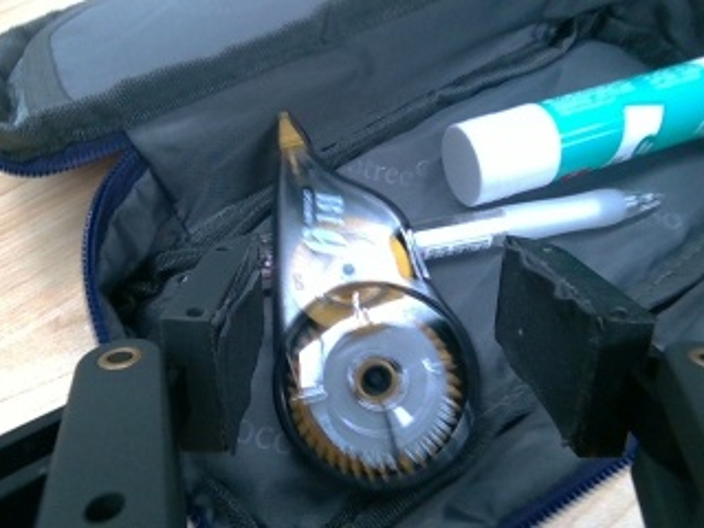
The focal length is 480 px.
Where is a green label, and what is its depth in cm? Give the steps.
Pixel: (628, 117)
Edge pixels: (624, 79), (644, 153)
Size in the image = sqrt((644 - 624)**2 + (153 - 79)**2) = 77 px
True size ~ 2.3 cm
Distance from the camera = focal length * true size / size in the image = 480 * 2.3 / 77 = 14.3 cm
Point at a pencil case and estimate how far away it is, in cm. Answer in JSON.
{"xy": [150, 82], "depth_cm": 12.1}
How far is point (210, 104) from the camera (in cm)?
12.9
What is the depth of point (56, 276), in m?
0.15
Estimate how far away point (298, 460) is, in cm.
12.0
